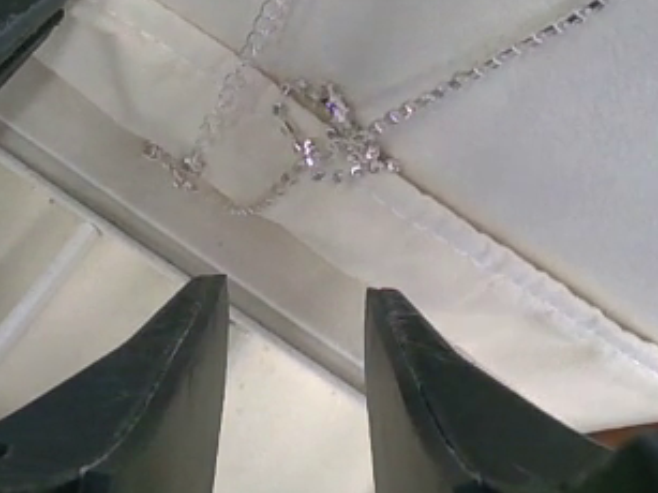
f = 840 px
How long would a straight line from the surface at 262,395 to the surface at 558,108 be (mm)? approx. 158 mm
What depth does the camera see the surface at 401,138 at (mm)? approx. 153 mm
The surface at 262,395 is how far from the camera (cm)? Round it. approx. 26 cm
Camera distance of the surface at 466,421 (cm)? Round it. approx. 9 cm
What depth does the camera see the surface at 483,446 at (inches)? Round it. approx. 3 in
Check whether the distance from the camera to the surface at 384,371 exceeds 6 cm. yes
